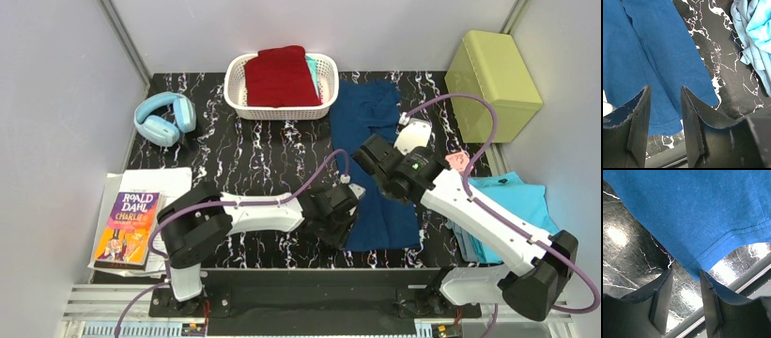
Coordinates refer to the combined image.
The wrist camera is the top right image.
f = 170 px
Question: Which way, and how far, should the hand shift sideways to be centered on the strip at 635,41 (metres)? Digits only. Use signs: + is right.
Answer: -0.058

